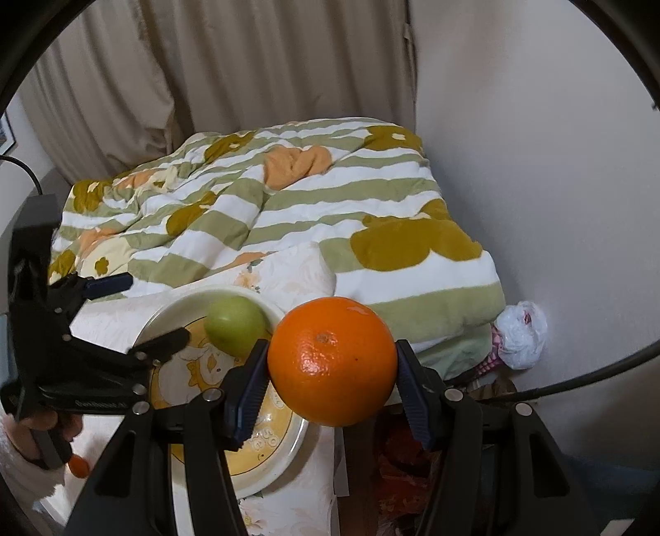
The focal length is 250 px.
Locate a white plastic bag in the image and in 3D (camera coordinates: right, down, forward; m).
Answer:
(522, 334), at (0.433, 0.119, 0.444)

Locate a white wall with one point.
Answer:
[536, 164]

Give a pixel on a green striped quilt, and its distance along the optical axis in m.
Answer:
(288,205), 0.645 m

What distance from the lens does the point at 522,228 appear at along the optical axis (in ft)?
1.548

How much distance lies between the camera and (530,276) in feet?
1.528

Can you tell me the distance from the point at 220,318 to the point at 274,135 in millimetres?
929

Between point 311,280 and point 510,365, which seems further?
point 510,365

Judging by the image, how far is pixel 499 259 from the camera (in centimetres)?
59.7

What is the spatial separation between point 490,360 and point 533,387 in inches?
5.92

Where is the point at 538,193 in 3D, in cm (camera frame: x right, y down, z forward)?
(44.9, -19.2, 38.6)

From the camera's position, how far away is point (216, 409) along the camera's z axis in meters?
0.067

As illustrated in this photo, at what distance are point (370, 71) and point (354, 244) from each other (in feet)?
3.365

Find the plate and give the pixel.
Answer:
(164,313)

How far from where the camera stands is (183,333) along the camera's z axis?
0.157m

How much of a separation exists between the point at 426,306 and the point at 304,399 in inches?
12.21

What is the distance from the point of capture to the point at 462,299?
1.133 feet

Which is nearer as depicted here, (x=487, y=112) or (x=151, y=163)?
(x=487, y=112)

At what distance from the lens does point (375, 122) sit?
35.66 inches

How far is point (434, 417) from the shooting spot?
0.065 metres

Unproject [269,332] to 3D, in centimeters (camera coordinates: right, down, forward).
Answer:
(-5.5, 4.4, 21.8)

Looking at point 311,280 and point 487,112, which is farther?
point 487,112
